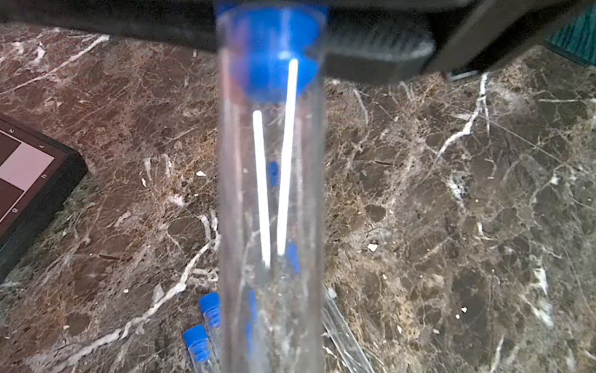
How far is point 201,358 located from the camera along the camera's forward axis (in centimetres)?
28.3

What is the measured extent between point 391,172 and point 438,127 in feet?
0.240

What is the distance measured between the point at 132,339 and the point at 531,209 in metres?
0.344

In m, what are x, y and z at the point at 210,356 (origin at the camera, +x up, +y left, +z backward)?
(-0.111, 0.063, -0.287)

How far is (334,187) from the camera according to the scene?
0.367 metres

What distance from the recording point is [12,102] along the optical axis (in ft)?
1.223

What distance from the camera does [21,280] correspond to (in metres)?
0.297

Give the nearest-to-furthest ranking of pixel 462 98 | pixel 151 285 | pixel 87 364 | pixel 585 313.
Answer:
pixel 87 364, pixel 151 285, pixel 585 313, pixel 462 98

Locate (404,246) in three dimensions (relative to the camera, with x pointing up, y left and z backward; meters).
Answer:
(-0.045, -0.085, -0.348)

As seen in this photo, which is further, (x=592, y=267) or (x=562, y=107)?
(x=562, y=107)

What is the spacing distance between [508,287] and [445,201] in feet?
0.258

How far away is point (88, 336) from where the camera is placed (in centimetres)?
28.5

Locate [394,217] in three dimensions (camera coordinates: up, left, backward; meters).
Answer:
(-0.024, -0.080, -0.360)

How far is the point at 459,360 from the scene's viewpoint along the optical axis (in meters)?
0.311

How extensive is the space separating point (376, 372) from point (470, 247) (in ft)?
0.417

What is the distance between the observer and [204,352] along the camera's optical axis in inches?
11.21

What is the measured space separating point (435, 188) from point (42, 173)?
332mm

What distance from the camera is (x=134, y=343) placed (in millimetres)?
287

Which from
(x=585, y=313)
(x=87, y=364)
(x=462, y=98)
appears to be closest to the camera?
(x=87, y=364)

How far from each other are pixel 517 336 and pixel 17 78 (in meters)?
0.496

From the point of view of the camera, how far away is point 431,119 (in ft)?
1.364
